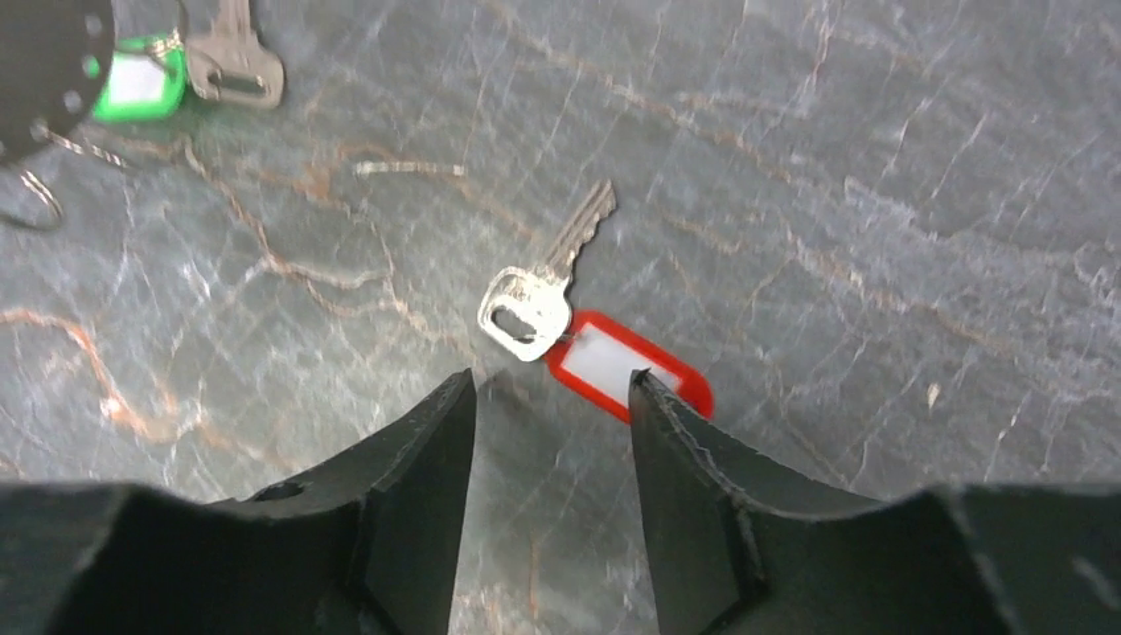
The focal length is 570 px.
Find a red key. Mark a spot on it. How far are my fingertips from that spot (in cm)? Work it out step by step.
Where the fingertips would meet: at (551, 384), depth ≈ 15.0 cm
Red key: at (594, 357), depth ≈ 15.6 cm
Ahead = object depth - fingertip depth = 15.6 - 15.0 = 0.6 cm
Right of the fingertips ≈ 1.2 cm
Down from the fingertips ≈ -0.6 cm
Total distance = √(ahead² + right² + down²) = √(0.6² + 1.2² + (-0.6)²) = 1.5 cm
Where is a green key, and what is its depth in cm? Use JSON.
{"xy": [146, 86], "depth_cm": 17.2}
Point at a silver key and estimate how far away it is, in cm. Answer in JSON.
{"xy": [235, 72], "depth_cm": 17.4}
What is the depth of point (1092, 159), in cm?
14.7
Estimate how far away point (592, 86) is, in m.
0.162
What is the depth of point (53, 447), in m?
0.173
